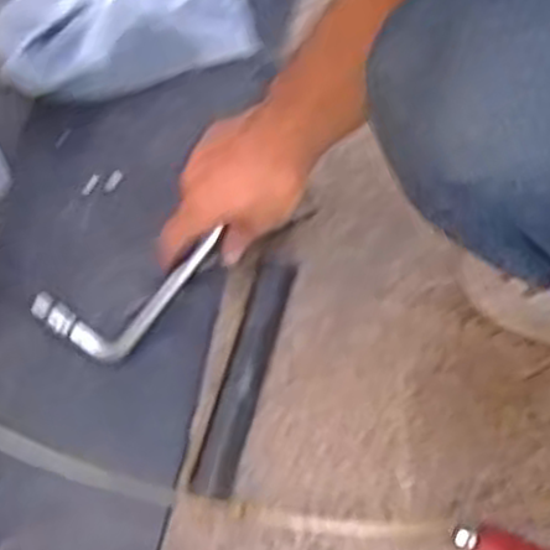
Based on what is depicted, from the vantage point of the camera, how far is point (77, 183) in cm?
85.4

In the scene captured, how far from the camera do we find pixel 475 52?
0.368 m

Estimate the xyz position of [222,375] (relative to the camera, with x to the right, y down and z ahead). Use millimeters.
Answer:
(-43, 82, 784)

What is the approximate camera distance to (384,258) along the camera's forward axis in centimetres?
83.5

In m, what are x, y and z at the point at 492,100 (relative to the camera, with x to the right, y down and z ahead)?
(0.080, -0.064, 0.365)

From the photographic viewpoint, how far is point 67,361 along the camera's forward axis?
0.809 metres

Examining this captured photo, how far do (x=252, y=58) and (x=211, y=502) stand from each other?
16.02 inches

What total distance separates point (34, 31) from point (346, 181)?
1.015 feet

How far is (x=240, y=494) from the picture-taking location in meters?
0.738

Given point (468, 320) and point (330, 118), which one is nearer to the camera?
point (330, 118)

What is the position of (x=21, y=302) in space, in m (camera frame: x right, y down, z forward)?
(-0.216, 0.024, 0.812)

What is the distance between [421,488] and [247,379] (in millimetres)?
159

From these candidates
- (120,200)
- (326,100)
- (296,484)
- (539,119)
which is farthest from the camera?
(120,200)

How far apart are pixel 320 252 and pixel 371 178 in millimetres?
81

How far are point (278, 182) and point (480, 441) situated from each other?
0.906ft

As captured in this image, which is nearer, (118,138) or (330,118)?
(330,118)

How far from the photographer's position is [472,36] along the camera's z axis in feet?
1.218

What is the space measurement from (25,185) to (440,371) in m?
0.391

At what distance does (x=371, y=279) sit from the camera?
829mm

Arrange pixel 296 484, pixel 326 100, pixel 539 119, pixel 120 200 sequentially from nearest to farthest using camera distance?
pixel 539 119 → pixel 326 100 → pixel 296 484 → pixel 120 200

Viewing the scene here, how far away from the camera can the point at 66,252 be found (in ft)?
2.714

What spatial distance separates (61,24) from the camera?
66.6 centimetres
